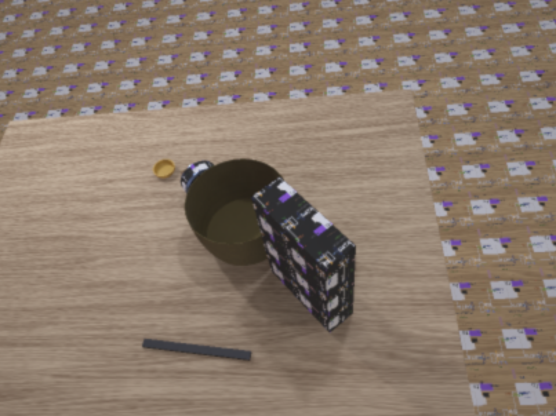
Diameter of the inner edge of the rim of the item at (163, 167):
47 millimetres
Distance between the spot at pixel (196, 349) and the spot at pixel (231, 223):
276 millimetres
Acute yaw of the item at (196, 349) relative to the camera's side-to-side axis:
9°
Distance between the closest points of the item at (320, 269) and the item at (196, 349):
129 millimetres
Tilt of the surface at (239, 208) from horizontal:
1°
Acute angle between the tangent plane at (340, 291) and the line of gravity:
0°
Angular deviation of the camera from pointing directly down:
36°
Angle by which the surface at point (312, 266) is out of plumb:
1°
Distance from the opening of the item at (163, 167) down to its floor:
13 millimetres
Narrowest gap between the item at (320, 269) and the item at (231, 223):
11 millimetres
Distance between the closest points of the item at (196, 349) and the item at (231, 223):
164 millimetres
